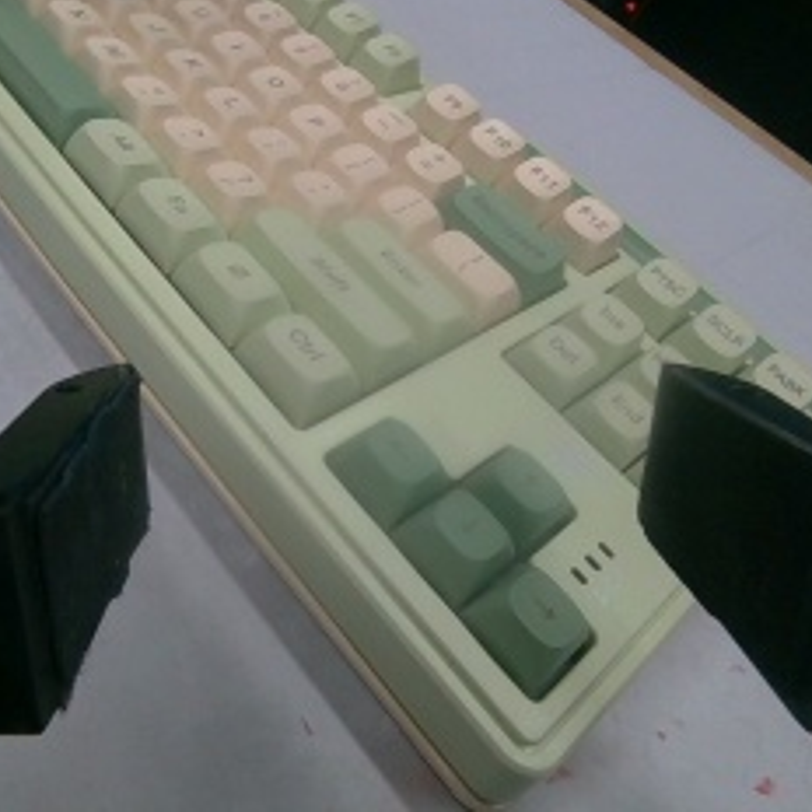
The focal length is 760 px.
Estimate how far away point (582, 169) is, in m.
0.32
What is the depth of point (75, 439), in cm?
7.8
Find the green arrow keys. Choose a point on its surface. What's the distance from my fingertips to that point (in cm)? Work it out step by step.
Where the fingertips would meet: at (394, 436), depth ≈ 11.2 cm
Green arrow keys: at (470, 533), depth ≈ 13.8 cm
Ahead = object depth - fingertip depth = 13.8 - 11.2 = 2.6 cm
Right of the fingertips ≈ 1.6 cm
Down from the fingertips ≈ 1.9 cm
Straight-line distance = √(ahead² + right² + down²) = √(2.6² + 1.6² + 1.9²) = 3.6 cm
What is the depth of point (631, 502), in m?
0.16
